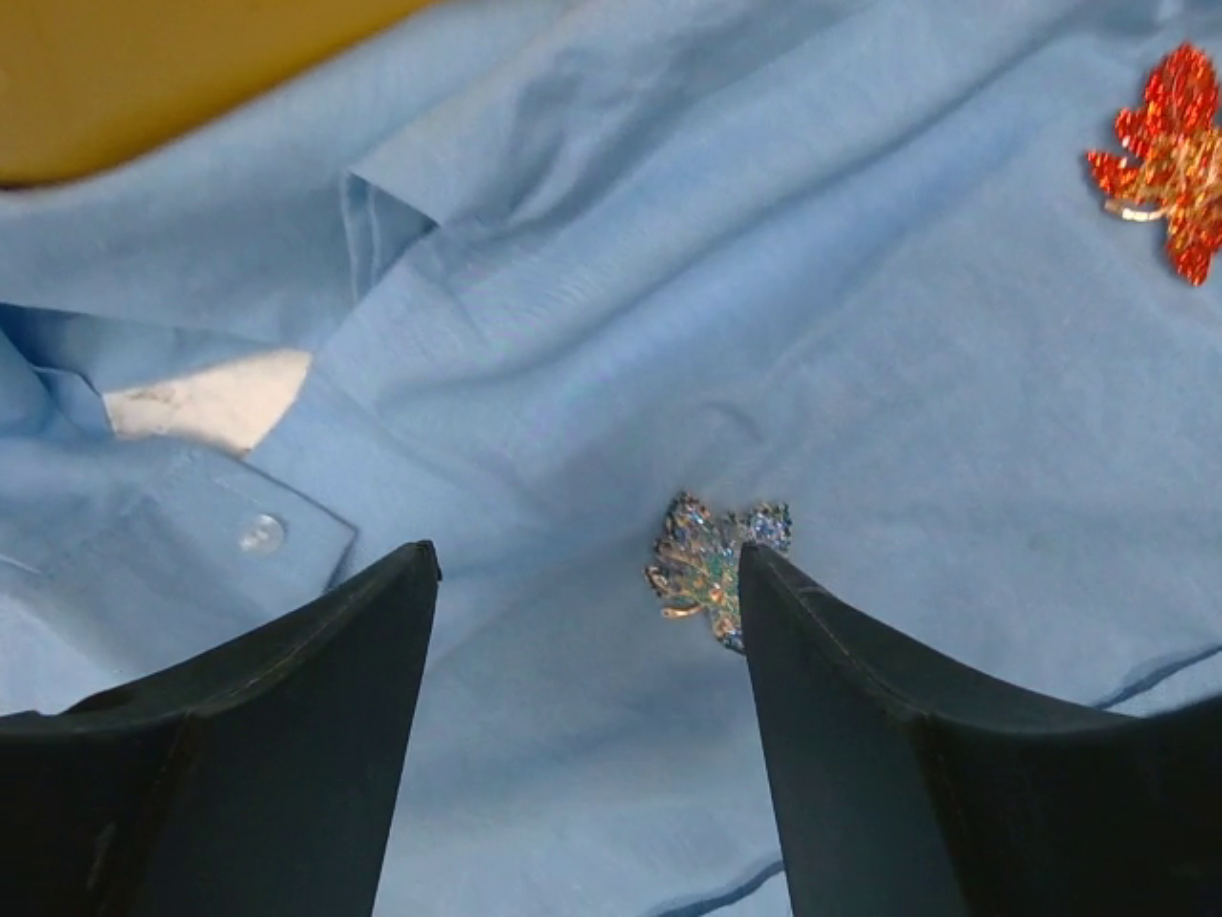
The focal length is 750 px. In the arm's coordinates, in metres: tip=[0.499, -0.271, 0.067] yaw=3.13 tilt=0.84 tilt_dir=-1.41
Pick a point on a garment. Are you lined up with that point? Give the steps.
Garment: at (600, 256)
Going straight down, the gripper lands at: (615, 537)
Offset right in the picture ≈ 0.000 m
Offset up in the picture ≈ 0.064 m
Picture right, in the arm's axes = (cos(yaw), sin(yaw)) = (cos(3.13), sin(3.13)) = (-1.000, 0.012)
Picture up, in the arm's axes = (-sin(yaw), cos(yaw)) = (-0.012, -1.000)
Move = offset right · picture right + offset up · picture up = 0.000 · (-1.000, 0.012) + 0.064 · (-0.012, -1.000) = (-0.001, -0.064) m
Goal = tip + move = (0.499, -0.271) + (-0.001, -0.064) = (0.498, -0.335) m
Length of the move = √((-0.001)² + (-0.064)²) = 0.064 m
Lined up (within 0.02 m)? 0.064 ≥ 0.02, so no
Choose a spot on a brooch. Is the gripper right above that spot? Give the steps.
Brooch: at (694, 577)
Going straight down, the gripper lands at: (615, 537)
Offset right in the picture ≈ 0.019 m
Offset up in the picture ≈ -0.009 m
Picture right, in the arm's axes = (cos(yaw), sin(yaw)) = (cos(3.13), sin(3.13)) = (-1.000, 0.012)
Picture up, in the arm's axes = (-sin(yaw), cos(yaw)) = (-0.012, -1.000)
Move = offset right · picture right + offset up · picture up = 0.019 · (-1.000, 0.012) + (-0.009) · (-0.012, -1.000) = (-0.019, 0.009) m
Goal = tip + move = (0.499, -0.271) + (-0.019, 0.009) = (0.480, -0.262) m
Length of the move = √((-0.019)² + 0.009²) = 0.021 m
Lined up (within 0.02 m)? 0.021 ≥ 0.02, so no
